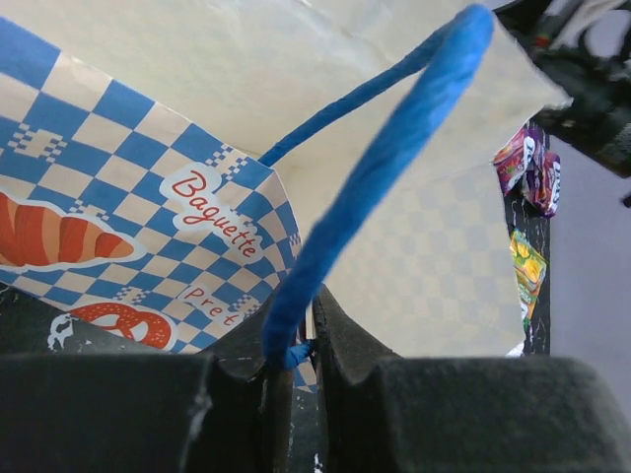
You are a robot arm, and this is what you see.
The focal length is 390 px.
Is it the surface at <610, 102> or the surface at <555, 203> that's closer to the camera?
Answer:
the surface at <610, 102>
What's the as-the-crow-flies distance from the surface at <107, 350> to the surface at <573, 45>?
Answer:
43.1 cm
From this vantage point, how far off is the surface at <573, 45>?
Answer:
27.5 cm
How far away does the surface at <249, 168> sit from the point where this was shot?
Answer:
15.3 cm
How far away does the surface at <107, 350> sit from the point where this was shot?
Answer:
32.2 cm
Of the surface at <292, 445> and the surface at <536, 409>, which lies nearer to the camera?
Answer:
the surface at <536, 409>
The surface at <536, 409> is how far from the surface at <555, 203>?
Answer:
85.2 cm
